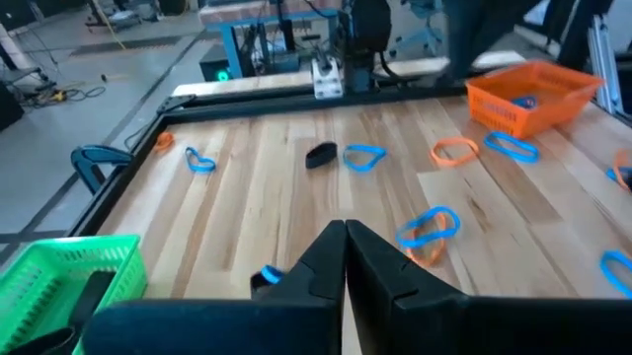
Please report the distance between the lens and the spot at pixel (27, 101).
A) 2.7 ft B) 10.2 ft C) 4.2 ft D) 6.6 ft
B

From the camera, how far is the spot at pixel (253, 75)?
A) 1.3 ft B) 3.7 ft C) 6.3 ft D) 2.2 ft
C

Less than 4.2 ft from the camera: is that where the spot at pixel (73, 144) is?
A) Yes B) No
B

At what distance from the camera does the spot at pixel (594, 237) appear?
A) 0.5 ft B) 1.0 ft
B

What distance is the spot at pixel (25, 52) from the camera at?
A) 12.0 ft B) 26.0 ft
A

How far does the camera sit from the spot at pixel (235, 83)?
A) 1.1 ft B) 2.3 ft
B

